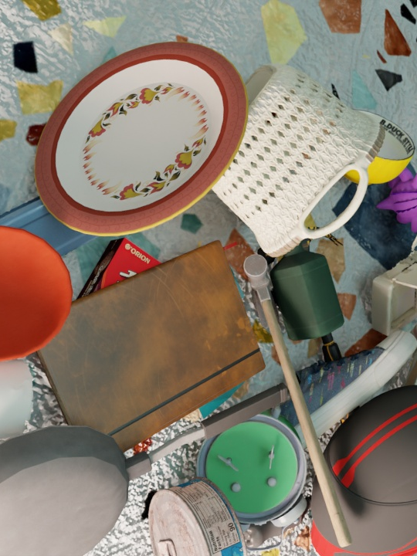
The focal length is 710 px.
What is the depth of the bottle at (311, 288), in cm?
87.0
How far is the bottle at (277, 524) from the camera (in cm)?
88.0
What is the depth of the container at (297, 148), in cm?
78.4
